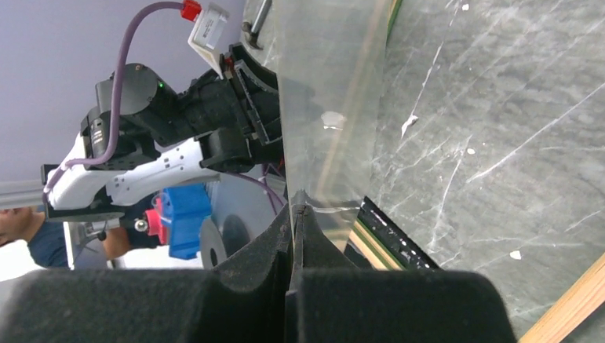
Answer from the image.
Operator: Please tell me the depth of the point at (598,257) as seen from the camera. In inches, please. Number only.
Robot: 10.3
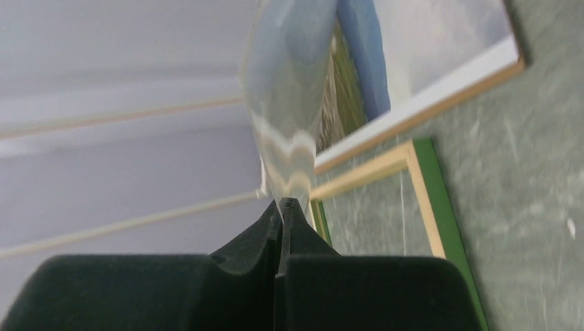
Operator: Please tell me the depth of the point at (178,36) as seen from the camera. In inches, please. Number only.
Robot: 22.1
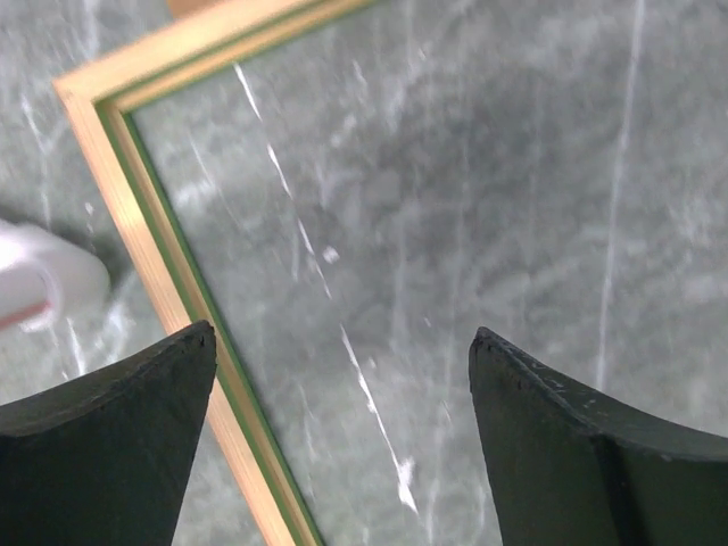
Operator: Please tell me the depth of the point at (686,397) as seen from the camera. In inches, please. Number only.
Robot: 10.0
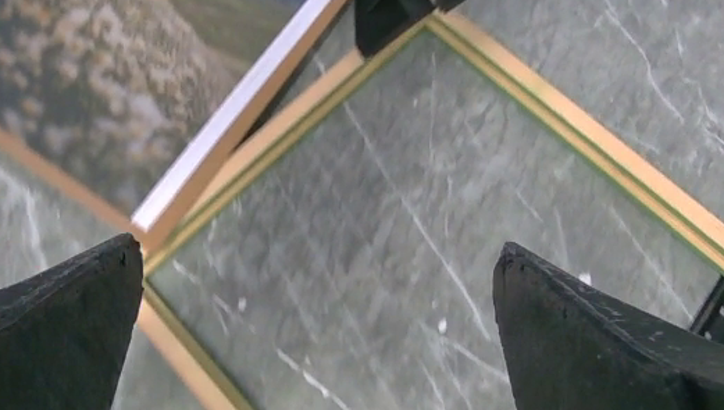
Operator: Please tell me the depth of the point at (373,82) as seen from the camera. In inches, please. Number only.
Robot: 18.8
